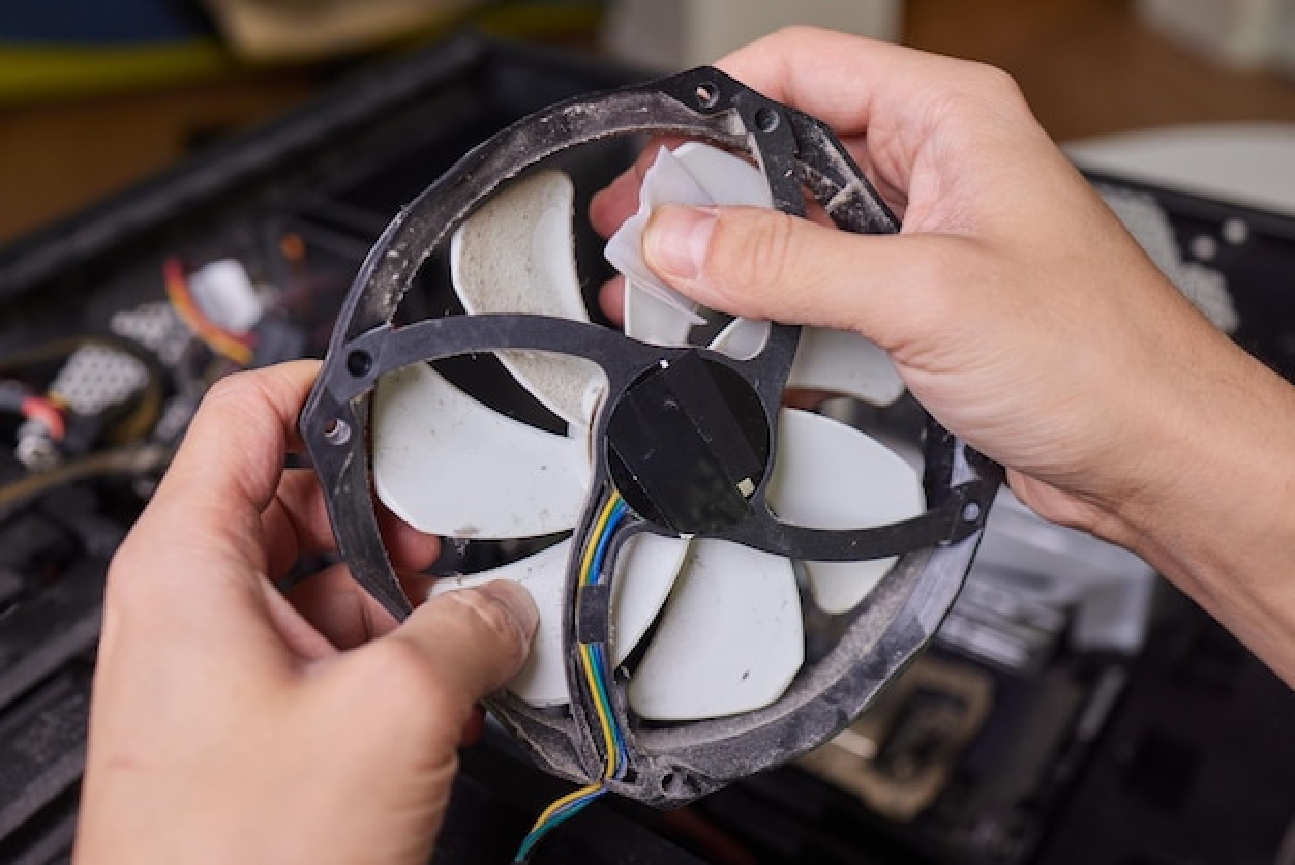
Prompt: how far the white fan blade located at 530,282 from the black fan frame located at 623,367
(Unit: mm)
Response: 30 millimetres

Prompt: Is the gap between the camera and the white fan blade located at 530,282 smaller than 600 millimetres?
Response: Yes

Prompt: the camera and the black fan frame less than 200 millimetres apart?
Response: No

